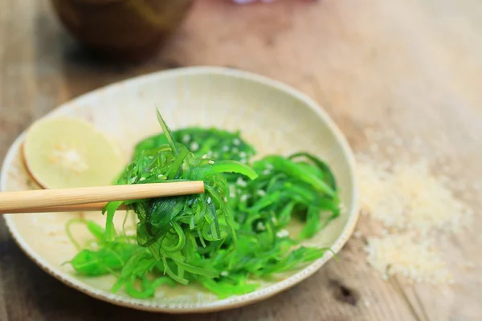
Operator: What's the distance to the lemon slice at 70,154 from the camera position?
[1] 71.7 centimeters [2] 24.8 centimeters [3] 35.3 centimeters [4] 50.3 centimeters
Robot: [3] 35.3 centimeters
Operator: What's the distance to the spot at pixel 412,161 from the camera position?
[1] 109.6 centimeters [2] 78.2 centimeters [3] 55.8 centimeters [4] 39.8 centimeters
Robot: [4] 39.8 centimeters
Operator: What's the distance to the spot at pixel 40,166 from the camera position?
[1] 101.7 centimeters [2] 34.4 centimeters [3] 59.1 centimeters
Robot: [2] 34.4 centimeters
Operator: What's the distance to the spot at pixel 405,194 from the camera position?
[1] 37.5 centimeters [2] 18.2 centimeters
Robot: [1] 37.5 centimeters
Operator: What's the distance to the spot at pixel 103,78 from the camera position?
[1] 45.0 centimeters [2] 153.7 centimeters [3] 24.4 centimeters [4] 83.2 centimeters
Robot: [1] 45.0 centimeters
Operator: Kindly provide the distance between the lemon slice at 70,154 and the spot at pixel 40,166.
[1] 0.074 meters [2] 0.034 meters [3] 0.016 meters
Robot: [3] 0.016 meters
